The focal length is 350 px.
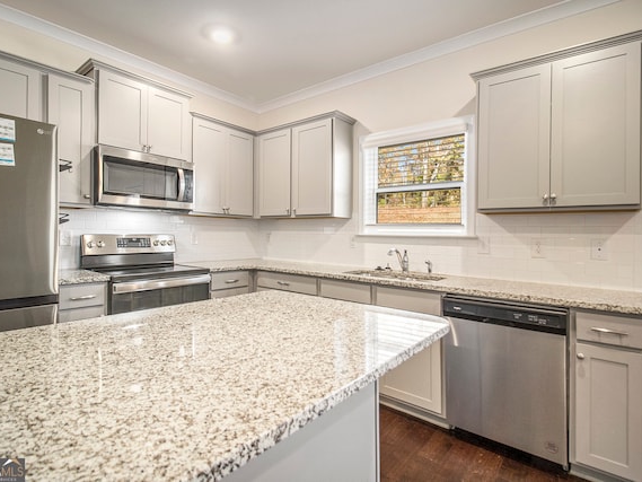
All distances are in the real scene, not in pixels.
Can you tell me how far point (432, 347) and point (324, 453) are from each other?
1.68 meters

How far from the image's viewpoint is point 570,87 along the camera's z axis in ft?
7.12

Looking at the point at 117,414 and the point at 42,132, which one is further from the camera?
the point at 42,132

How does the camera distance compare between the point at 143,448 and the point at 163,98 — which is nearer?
the point at 143,448

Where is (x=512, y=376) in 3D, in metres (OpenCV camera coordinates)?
(1.11, 0.79, 2.08)

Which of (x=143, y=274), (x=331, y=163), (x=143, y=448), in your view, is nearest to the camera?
(x=143, y=448)

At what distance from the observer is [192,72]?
3.60 metres

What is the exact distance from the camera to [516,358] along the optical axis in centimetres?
207

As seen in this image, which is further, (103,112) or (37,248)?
(103,112)

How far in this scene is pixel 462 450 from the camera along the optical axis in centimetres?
218

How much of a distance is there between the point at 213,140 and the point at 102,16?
1331mm

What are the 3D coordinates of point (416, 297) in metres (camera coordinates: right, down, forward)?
(0.67, 0.39, 2.48)

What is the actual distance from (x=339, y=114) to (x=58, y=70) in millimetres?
2252

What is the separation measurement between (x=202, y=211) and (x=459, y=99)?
2578 millimetres

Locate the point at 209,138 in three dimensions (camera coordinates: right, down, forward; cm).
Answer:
(-115, -106, 363)

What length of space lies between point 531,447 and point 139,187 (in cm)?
330

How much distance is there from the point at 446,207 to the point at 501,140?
0.79 m

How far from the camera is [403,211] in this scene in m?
3.34

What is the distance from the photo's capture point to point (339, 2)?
8.16ft

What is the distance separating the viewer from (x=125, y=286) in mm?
2591

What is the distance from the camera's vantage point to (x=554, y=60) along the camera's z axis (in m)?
2.21

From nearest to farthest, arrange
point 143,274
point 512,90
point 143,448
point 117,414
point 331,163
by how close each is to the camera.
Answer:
point 143,448 < point 117,414 < point 512,90 < point 143,274 < point 331,163

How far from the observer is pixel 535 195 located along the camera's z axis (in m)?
2.28
